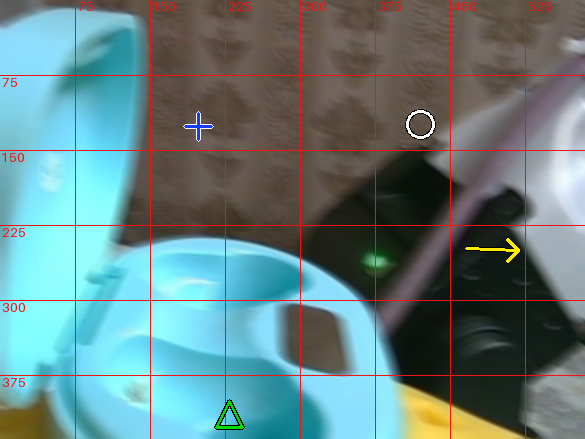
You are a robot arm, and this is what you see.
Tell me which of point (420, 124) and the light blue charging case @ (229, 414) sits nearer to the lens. the light blue charging case @ (229, 414)
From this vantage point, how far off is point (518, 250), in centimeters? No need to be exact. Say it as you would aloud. twenty centimetres
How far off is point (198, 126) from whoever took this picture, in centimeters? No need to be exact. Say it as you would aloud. seventy-six centimetres
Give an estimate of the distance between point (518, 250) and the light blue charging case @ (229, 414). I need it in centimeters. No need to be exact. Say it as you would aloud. fourteen centimetres
